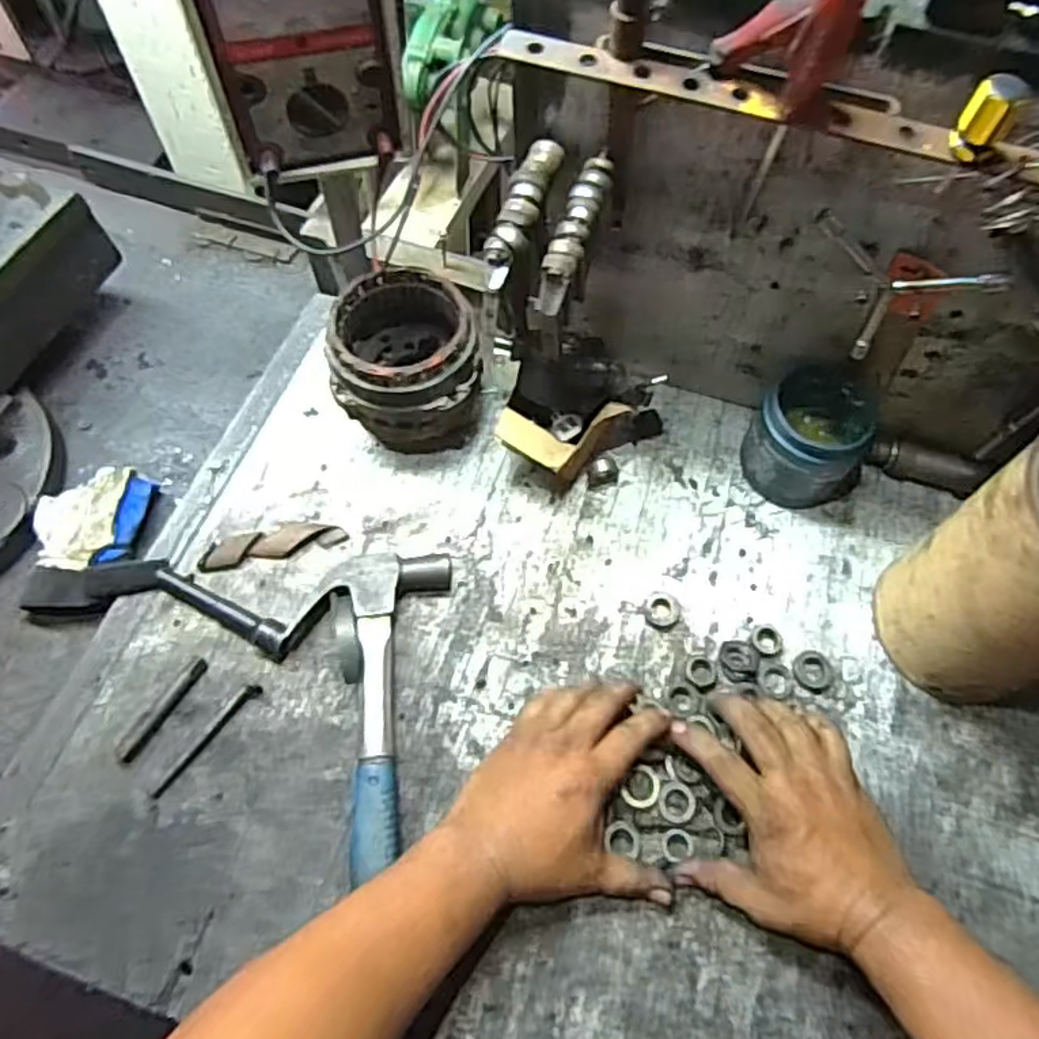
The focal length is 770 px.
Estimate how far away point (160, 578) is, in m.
0.60
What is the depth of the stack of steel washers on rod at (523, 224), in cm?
52.8
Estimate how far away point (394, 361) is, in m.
0.63
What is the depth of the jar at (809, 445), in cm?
67.6
